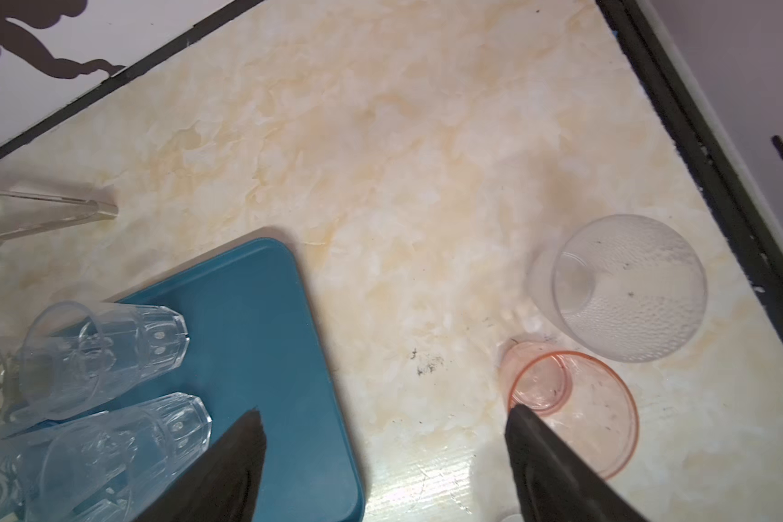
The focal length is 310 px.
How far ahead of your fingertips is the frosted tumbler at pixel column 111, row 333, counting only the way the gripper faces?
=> Roughly 12.8 centimeters ahead of the tips.
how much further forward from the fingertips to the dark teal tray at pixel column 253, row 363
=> Close to 16.2 centimeters.
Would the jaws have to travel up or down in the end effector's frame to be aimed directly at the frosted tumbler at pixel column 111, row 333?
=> You'd move down.
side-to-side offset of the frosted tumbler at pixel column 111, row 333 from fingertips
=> Roughly 21.4 centimeters to the left.
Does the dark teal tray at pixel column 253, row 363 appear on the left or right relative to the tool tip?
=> Left, that's it.
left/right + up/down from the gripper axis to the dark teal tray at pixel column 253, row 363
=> Go 12.7 centimeters to the left and 14.3 centimeters down.
